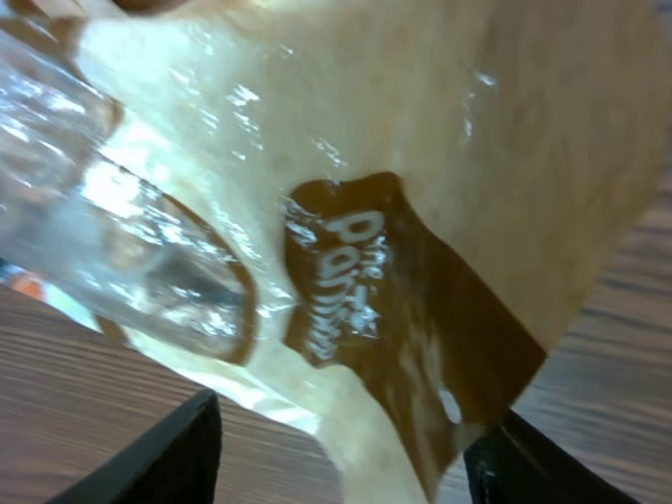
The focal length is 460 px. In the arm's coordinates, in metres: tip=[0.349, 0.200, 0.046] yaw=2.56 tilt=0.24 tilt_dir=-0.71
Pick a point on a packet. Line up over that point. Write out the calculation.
Packet: at (324, 186)
Where the gripper would land: (381, 297)
Gap right in the image ≈ -0.017 m
Gap up in the image ≈ 0.035 m
Image right, in the arm's axes = (cos(yaw), sin(yaw)) = (cos(2.56), sin(2.56)) = (-0.836, 0.549)
Image up, in the arm's axes = (-sin(yaw), cos(yaw)) = (-0.549, -0.836)
Move = gap right × image right + gap up × image up = -0.017 × (-0.836, 0.549) + 0.035 × (-0.549, -0.836) = (-0.005, -0.039) m
Target = tip + move = (0.349, 0.200) + (-0.005, -0.039) = (0.344, 0.161) m
Length of the move = √((-0.005)² + (-0.039)²) = 0.039 m
Already lined up (within 0.02 m)? 0.039 ≥ 0.02, so no
